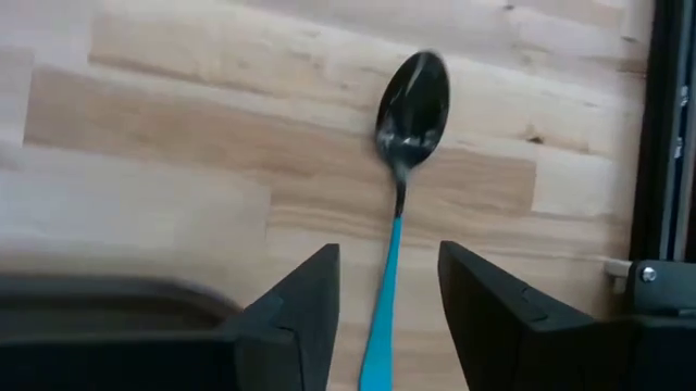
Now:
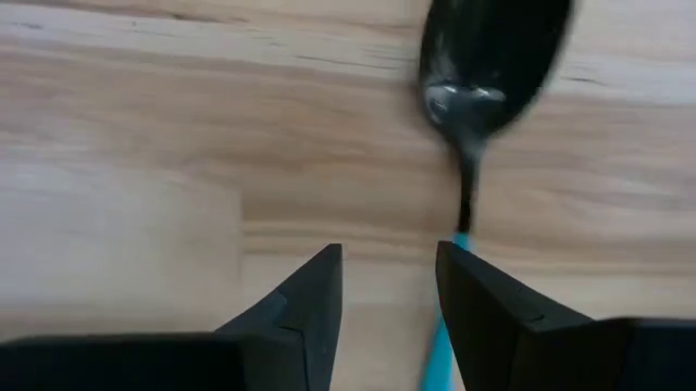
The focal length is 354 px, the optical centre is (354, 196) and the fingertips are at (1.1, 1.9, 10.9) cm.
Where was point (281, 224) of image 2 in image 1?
[293, 209]
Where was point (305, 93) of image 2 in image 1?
[314, 136]
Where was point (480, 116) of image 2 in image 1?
[407, 154]
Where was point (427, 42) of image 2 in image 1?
[381, 113]
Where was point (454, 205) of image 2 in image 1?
[392, 204]
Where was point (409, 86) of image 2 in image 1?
[370, 137]
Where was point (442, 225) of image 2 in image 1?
[385, 215]
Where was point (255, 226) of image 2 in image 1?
[277, 209]
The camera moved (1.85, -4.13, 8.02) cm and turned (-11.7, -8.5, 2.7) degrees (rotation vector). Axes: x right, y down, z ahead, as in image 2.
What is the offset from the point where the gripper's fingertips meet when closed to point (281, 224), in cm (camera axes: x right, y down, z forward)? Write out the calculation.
Match in image 1: (293, 209)
Lens distortion: small
Without the rotation = (293, 209) rotated by (11.7, 8.5, -2.7) degrees = (345, 138)
Parallax in y = 138 − 224 = -86 px
Pixels from centre = 138 − 196 = -58 px
Depth = (focal length × move down − pixels from centre × move ahead) ÷ parallax = (354 × (-4.13) − (-58) × 8.02) ÷ (-86) = (-1462.02 − (-465.16)) ÷ (-86) = -996.86 ÷ (-86) = 11.6 cm
Right of the camera = (x − centre x) × depth ÷ focal length = (281 − 354) × 11.6 ÷ 354 = -2.4 cm
Down from the camera = (y − centre y) × depth ÷ focal length = (224 − 196) × 11.6 ÷ 354 = 0.9 cm
Offset = (right, down, depth) − fingertips = (-2.4, 0.9, 11.6) − (1.1, 1.9, 10.9) = (-3.5, -1.0, 0.7) cm
Would closing now pinch that exact spot? maybe
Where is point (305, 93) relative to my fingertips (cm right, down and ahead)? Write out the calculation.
Match in image 1: (314, 136)
Lens distortion: small
Without the rotation = (314, 136) rotated by (11.7, 8.5, -2.7) degrees = (361, 59)
Parallax in x = 361 − 305 = 56 px
Pixels from centre = 361 − 354 = 7 px
Depth = (focal length × move right − pixels from centre × move ahead) ÷ parallax = (354 × 1.85 − 7 × 8.02) ÷ 56 = (654.9 − 56.14) ÷ 56 = 598.76 ÷ 56 = 10.7 cm
Right of the camera = (x − centre x) × depth ÷ focal length = (305 − 354) × 10.7 ÷ 354 = -1.5 cm
Down from the camera = (y − centre y) × depth ÷ focal length = (93 − 196) × 10.7 ÷ 354 = -3.1 cm
Offset = (right, down, depth) − fingertips = (-1.5, -3.1, 10.7) − (1.1, 1.9, 10.9) = (-2.6, -5.0, -0.2) cm
Would closing now pinch that exact spot? no
